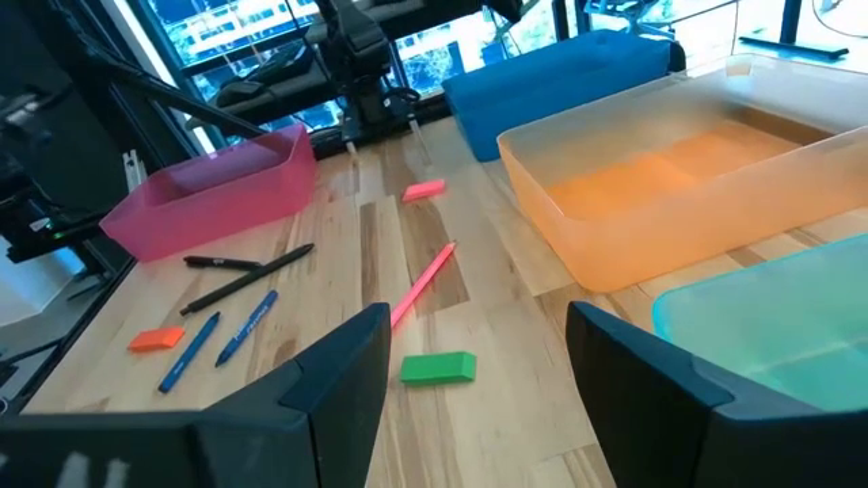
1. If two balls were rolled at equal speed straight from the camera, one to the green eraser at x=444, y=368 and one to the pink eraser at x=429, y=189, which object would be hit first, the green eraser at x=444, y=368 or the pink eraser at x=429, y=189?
the green eraser
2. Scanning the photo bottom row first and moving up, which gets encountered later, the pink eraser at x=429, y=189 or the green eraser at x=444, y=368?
the pink eraser
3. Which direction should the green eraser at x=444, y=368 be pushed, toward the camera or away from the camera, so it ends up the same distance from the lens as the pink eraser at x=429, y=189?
away from the camera
